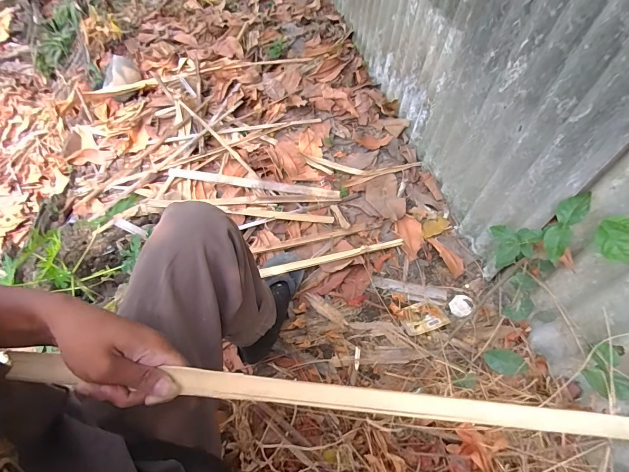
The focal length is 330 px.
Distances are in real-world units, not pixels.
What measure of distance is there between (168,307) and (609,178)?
0.727 metres

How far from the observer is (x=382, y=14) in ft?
4.484

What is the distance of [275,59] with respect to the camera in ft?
5.289

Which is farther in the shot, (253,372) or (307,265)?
(307,265)

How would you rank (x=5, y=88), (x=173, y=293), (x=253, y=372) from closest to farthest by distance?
(x=173, y=293) → (x=253, y=372) → (x=5, y=88)

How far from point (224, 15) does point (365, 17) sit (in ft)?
2.663

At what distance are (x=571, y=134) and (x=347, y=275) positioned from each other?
532 millimetres

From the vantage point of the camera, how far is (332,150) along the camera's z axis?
48.74 inches

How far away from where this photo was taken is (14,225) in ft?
4.466

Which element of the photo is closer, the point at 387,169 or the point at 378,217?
the point at 378,217

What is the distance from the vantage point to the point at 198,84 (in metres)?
1.432

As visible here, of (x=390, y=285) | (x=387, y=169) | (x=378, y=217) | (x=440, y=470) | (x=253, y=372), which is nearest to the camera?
(x=440, y=470)

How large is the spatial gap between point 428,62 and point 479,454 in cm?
106.2

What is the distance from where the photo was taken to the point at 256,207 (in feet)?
3.398

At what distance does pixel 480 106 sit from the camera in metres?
0.833

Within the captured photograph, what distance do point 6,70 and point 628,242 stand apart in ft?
9.457

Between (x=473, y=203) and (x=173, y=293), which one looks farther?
(x=473, y=203)

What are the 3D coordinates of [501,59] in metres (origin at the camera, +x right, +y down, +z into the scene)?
(0.413, -0.390, 0.762)

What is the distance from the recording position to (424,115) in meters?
1.140

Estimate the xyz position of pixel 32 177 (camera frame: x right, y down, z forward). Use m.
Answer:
(-1.250, -0.257, 1.403)

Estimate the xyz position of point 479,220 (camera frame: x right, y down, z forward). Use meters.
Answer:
(0.433, -0.038, 0.891)

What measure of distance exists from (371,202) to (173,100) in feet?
3.121

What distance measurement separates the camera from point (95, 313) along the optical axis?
11.19 inches
